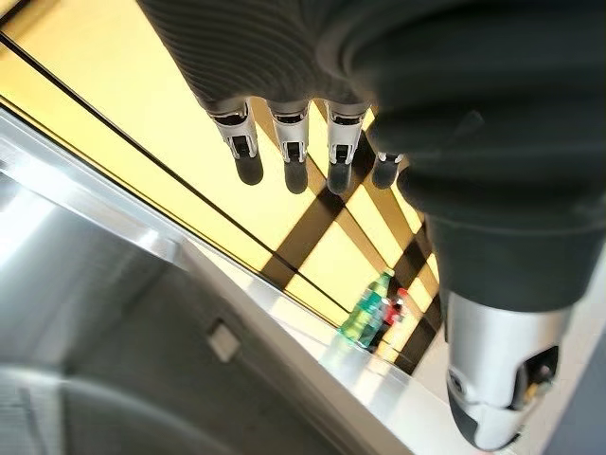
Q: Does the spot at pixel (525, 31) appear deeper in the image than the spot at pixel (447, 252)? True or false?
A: False
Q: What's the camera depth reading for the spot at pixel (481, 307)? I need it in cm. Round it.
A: Approx. 8 centimetres
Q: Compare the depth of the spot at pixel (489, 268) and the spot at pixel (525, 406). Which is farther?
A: The spot at pixel (525, 406)
